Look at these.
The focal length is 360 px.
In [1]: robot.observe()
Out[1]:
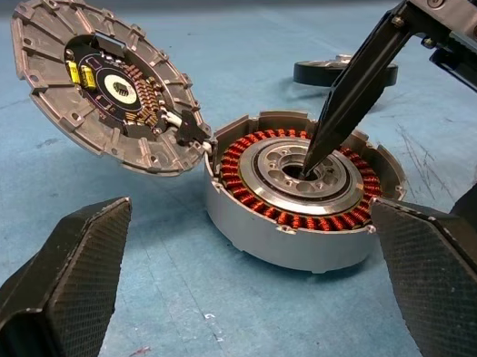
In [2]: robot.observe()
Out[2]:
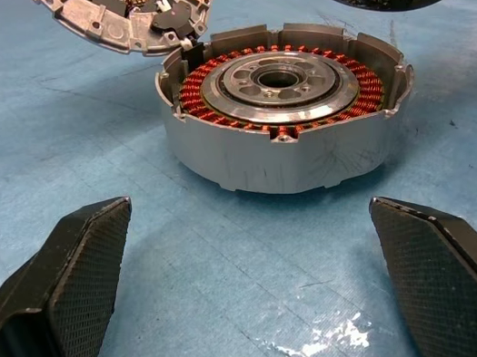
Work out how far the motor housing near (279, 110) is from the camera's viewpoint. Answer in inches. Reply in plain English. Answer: The camera is 4.9in from the motor housing near (279, 110).
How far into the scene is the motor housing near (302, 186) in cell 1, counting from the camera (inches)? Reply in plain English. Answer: 6.8in.
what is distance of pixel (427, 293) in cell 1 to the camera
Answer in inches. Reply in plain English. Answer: About 3.1in.
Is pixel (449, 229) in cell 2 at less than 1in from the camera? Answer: no
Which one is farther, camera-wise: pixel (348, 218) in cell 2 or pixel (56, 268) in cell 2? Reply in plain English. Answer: Pixel (348, 218) in cell 2 is deeper.
